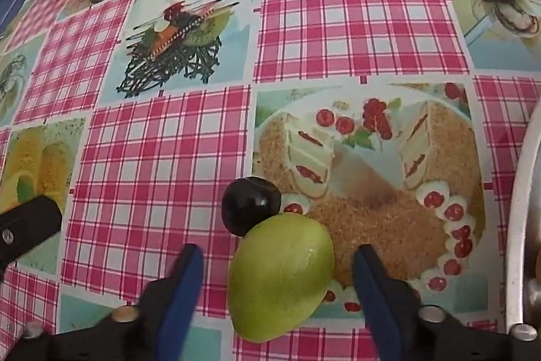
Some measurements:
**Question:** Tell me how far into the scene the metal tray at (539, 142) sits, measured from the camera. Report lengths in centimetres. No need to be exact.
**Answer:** around 10cm

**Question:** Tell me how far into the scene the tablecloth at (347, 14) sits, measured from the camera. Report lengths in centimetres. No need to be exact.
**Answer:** around 18cm

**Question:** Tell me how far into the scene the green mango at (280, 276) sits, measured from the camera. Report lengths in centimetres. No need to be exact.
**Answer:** around 11cm

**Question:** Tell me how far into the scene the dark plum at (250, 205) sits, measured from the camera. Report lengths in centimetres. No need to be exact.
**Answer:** around 14cm

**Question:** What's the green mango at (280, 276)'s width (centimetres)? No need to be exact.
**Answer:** around 4cm

